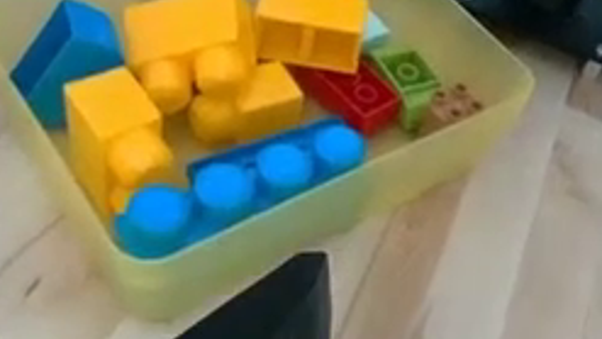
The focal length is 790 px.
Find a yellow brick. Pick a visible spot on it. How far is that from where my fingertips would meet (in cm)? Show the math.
Where the fingertips would meet: pixel (494, 294), depth ≈ 11.0 cm
Yellow brick: pixel (310, 15), depth ≈ 46.2 cm
Ahead = object depth - fingertip depth = 46.2 - 11.0 = 35.2 cm
Right of the fingertips ≈ -7.5 cm
Down from the fingertips ≈ -10.1 cm
Total distance = √(ahead² + right² + down²) = √(35.2² + (-7.5)² + (-10.1)²) = 37.4 cm
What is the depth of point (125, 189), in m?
0.370
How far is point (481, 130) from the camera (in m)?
0.440
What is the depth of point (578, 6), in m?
0.582
